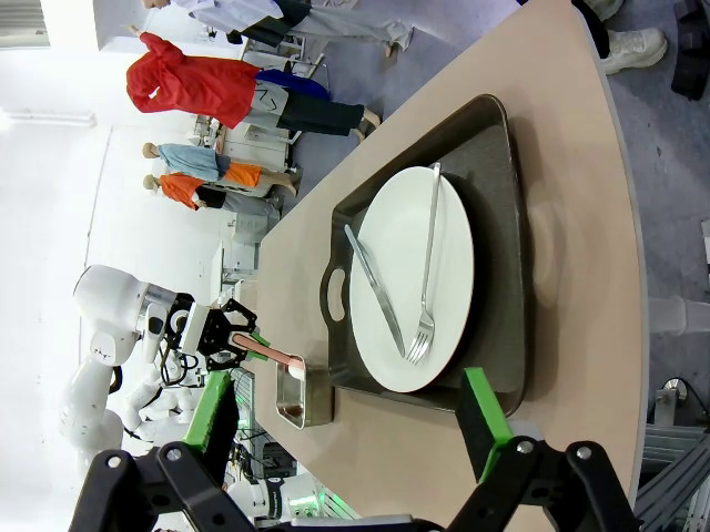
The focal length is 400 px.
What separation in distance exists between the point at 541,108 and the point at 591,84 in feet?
0.187

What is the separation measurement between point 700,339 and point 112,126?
5153 millimetres

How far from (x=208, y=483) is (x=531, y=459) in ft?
0.259

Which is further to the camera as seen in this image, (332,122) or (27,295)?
(27,295)

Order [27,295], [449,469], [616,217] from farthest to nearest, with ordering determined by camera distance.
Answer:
1. [27,295]
2. [449,469]
3. [616,217]

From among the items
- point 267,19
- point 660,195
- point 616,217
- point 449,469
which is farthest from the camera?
point 267,19

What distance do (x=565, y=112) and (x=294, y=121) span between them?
7.344 ft

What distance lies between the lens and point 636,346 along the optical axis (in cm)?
22.4

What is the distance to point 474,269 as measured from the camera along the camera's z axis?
35.3 centimetres

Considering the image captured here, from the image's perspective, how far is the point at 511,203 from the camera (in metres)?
0.345

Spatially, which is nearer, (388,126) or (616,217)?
(616,217)

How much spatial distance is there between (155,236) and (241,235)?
1.032m

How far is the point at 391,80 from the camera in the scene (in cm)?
241.8

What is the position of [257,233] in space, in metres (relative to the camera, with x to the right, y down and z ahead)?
(-1.182, -0.481, 4.687)

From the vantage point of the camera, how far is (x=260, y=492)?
98.9 centimetres

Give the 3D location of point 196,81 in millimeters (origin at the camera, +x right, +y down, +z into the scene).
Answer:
(-905, -1087, 1973)

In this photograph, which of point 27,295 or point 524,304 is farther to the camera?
point 27,295

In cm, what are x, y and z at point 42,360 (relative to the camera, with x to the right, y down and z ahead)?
(-331.7, 92.1, 325.2)

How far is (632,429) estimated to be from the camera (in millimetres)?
214

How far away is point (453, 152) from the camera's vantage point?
0.427m

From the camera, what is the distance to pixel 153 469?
88 millimetres

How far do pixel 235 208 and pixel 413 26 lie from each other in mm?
3053

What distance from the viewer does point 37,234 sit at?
131.02 inches
